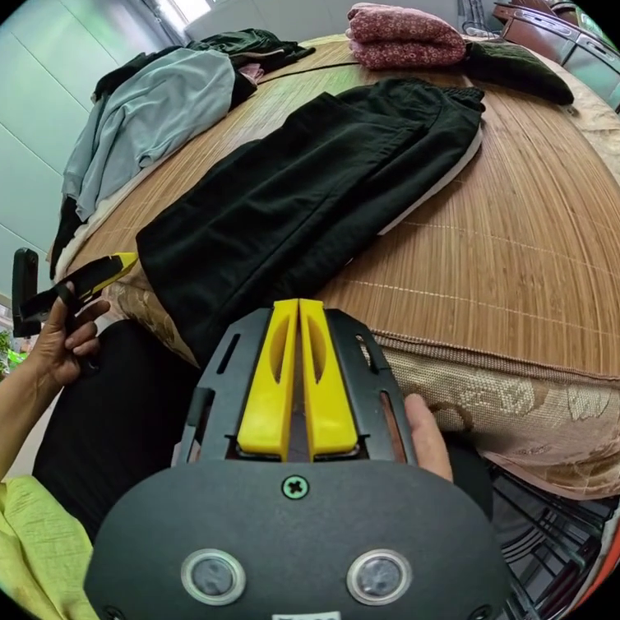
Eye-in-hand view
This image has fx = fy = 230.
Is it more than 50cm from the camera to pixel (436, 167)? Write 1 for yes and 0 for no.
0

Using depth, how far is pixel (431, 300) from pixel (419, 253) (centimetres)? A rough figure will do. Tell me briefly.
Estimated: 6cm.

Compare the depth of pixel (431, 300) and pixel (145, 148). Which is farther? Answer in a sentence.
Pixel (145, 148) is deeper.

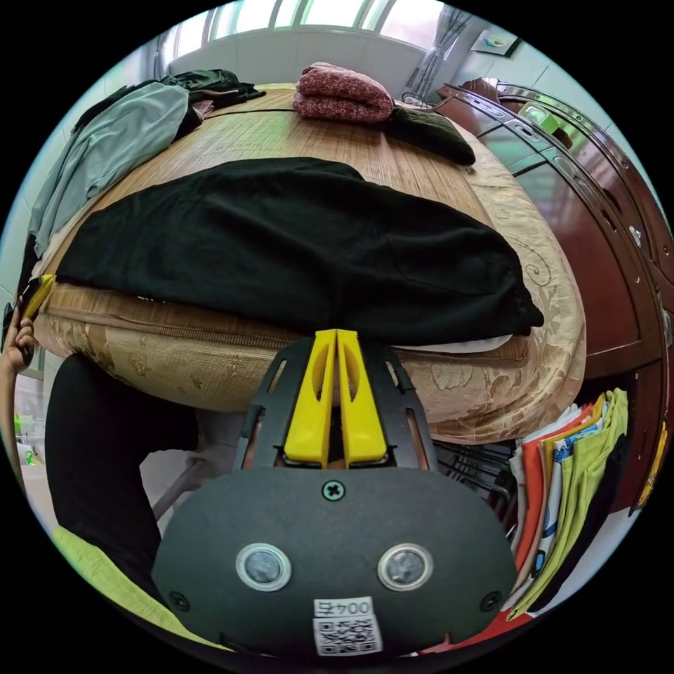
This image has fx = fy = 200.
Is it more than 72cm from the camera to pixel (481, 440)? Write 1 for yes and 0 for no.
0

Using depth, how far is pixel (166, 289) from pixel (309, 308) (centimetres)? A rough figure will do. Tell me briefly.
Estimated: 21cm.

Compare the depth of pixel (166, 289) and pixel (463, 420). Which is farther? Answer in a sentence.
Pixel (463, 420) is deeper.

